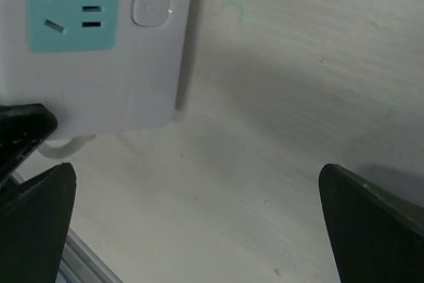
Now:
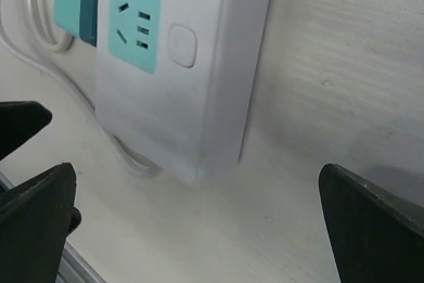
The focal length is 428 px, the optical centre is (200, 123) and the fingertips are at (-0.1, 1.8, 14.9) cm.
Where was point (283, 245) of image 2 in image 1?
[281, 230]
